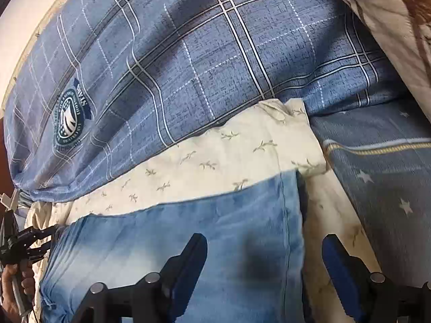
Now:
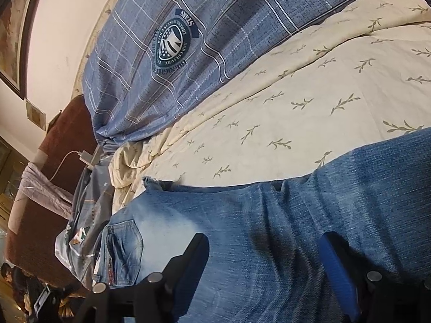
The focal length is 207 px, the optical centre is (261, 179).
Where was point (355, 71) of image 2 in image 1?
hidden
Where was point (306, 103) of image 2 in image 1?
hidden
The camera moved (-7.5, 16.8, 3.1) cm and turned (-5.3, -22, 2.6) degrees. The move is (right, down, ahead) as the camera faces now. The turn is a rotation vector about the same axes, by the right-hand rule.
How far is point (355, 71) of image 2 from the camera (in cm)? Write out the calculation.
Same point in image 1: hidden, so can't triangulate
Estimated depth ~ 15.3 cm
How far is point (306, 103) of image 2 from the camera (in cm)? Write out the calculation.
Same point in image 1: hidden, so can't triangulate
Estimated depth ~ 18.2 cm
